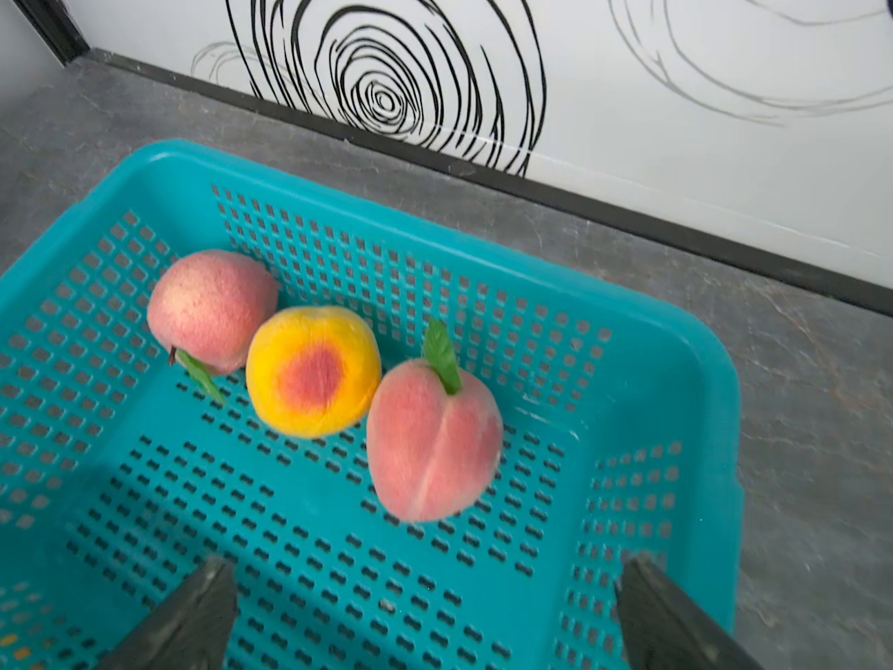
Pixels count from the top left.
> From the camera's perspective, if the gripper moves sideways to knock the pink peach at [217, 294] aside, is the gripper side farthest from the pink peach its right or left?
(A) right
(B) left
(A) right
> Which side of the frame should the arm head for if it wants to avoid the pink peach: right or left?
(A) right
(B) left
(A) right
